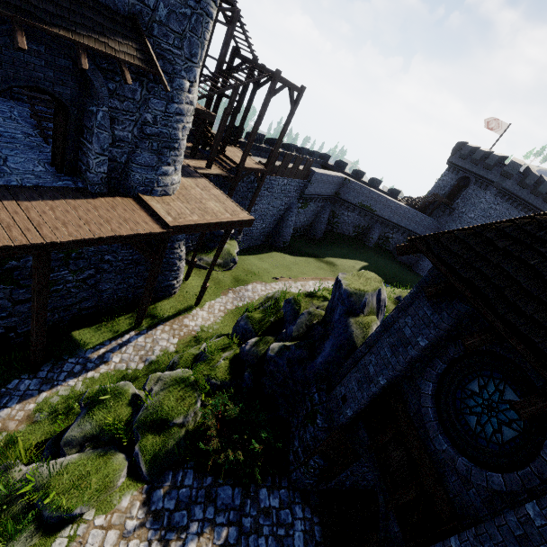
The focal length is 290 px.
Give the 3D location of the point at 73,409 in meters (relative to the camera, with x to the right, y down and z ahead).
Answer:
(-7.05, 4.80, 10.37)

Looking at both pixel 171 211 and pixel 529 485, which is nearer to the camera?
pixel 529 485

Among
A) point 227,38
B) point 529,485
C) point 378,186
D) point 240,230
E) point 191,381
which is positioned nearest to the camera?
point 529,485

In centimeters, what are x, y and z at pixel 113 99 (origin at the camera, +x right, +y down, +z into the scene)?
(-526, -575, 948)

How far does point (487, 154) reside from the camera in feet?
120

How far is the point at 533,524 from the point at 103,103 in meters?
13.8

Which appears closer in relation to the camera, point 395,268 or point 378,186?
point 395,268

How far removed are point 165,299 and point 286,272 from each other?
12.3 meters

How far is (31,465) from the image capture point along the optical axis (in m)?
7.97

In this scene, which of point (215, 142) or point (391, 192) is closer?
point (215, 142)

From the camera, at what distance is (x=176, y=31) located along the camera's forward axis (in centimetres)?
949

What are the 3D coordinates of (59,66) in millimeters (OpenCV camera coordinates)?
(-6434, -6256, 8669)

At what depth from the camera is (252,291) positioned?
786 inches

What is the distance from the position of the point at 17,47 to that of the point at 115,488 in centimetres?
1085

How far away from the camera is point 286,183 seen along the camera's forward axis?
90.1 feet

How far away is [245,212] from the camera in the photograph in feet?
49.6

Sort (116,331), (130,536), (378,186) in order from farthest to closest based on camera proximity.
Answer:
1. (378,186)
2. (116,331)
3. (130,536)

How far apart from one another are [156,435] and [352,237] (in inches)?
1452

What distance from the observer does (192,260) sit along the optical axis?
17.3 meters

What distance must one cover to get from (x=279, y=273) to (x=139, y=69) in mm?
17632

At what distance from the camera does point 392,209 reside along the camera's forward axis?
38639 millimetres

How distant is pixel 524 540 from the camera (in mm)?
3979

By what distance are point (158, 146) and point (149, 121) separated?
105cm
